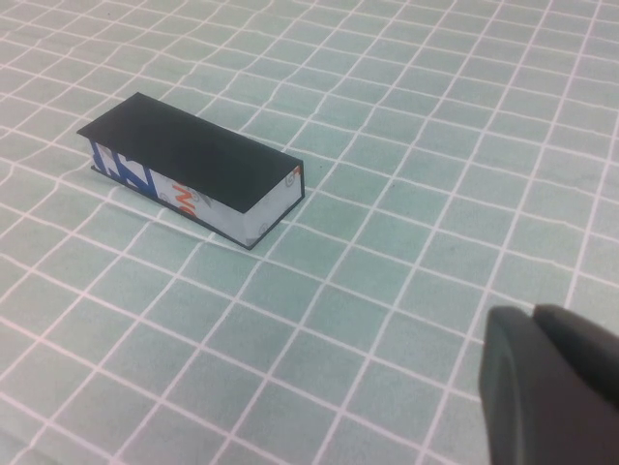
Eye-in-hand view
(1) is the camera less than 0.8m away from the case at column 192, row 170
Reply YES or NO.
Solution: YES
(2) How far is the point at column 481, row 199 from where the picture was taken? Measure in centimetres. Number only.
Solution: 43.5
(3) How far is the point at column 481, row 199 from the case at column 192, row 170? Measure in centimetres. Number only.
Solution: 21.3
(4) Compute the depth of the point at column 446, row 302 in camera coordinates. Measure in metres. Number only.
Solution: 0.371
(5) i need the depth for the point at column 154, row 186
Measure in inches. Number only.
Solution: 17.2
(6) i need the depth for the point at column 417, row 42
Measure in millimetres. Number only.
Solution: 596
